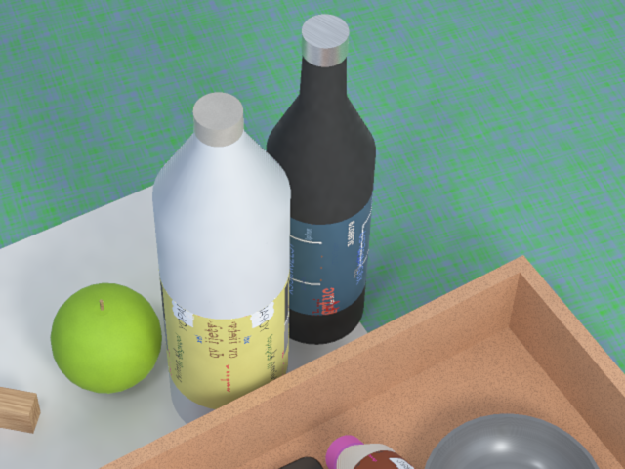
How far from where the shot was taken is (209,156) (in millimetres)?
980

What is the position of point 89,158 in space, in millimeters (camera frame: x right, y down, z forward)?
(-186, -63, 1352)

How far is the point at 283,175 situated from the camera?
1034 mm

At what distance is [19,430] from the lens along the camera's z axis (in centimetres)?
118.9

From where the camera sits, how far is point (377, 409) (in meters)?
1.204

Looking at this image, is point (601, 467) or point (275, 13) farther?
point (275, 13)

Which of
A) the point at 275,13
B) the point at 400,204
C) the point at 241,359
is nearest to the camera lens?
the point at 241,359

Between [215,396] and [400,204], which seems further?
[400,204]

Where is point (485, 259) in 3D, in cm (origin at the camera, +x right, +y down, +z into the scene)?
(13.9, 2.0, 129.6)

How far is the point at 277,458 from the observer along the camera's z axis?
117.7 centimetres

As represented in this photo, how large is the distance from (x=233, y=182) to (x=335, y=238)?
0.166 m

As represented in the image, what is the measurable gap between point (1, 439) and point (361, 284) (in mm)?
289

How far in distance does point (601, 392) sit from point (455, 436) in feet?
0.356

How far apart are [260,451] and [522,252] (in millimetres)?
282

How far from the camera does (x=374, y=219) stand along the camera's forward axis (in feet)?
4.327

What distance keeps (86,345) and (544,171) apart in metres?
0.427

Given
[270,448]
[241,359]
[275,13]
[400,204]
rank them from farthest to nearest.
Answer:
[275,13] → [400,204] → [270,448] → [241,359]

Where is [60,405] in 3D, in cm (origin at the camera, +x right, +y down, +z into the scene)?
(-18.8, 12.7, 120.4)

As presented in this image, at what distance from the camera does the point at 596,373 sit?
115.3cm

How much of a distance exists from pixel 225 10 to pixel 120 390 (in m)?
0.424

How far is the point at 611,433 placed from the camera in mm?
1171

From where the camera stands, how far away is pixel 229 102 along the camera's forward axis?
0.974 meters
